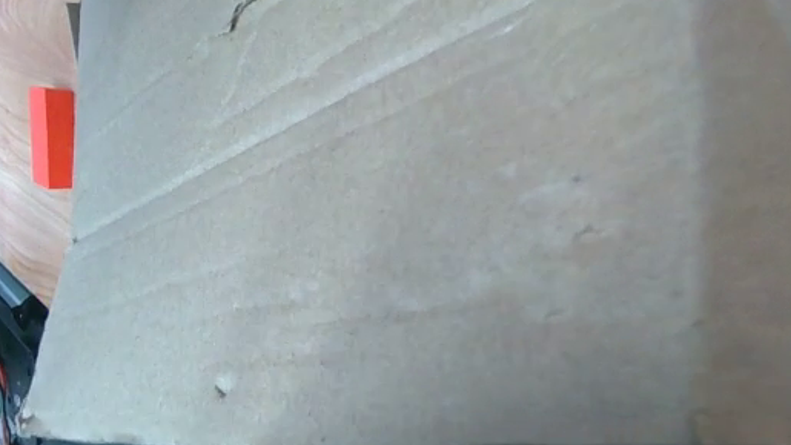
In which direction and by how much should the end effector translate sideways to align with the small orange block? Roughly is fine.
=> Left: 194 millimetres
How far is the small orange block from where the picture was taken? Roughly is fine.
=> ~328 millimetres
